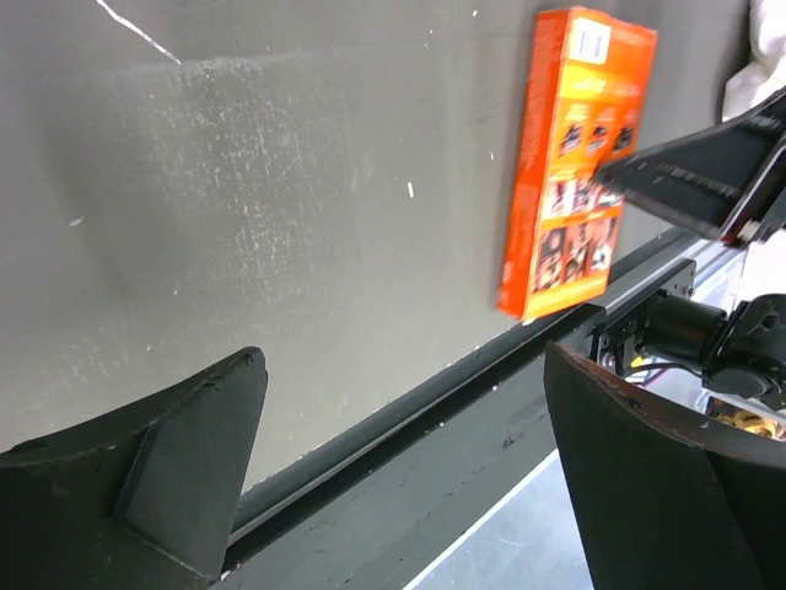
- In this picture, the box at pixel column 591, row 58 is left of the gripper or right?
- right
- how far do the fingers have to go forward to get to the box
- 19.2 cm
